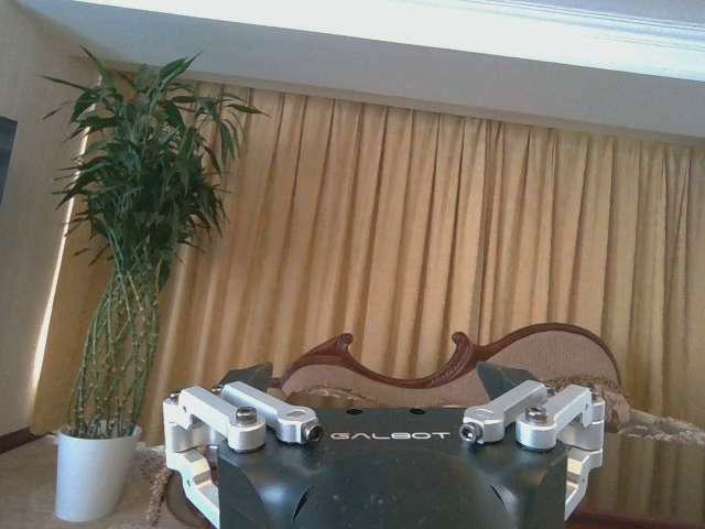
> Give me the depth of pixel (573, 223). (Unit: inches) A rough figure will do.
106 inches
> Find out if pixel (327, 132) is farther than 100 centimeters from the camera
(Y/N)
Y
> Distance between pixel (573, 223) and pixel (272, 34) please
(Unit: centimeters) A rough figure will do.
205 centimeters
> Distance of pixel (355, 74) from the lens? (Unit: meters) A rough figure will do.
2.33 meters
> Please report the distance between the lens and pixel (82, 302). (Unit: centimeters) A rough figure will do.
257 centimeters
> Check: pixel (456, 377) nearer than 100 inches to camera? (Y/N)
Y
